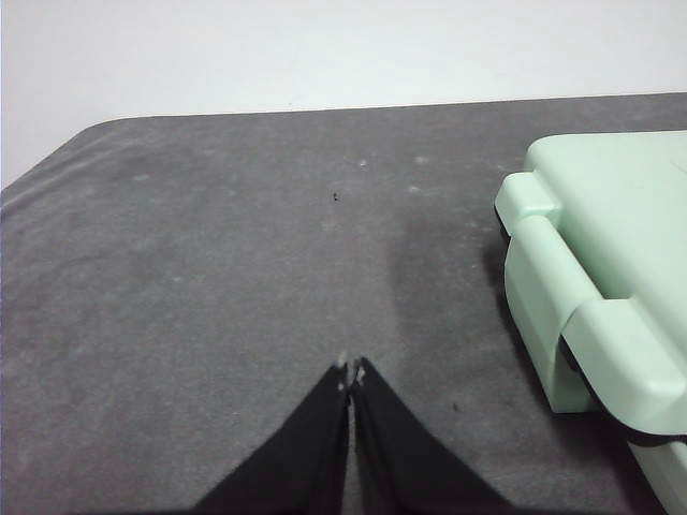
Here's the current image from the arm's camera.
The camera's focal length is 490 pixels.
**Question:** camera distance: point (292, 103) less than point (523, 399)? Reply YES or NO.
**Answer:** NO.

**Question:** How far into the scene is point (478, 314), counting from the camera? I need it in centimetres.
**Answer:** Roughly 31.4 centimetres.

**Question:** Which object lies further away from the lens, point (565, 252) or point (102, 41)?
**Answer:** Point (102, 41).

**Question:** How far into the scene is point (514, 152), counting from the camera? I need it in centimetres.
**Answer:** Roughly 53.0 centimetres.

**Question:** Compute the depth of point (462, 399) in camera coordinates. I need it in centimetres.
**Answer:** Roughly 25.8 centimetres.

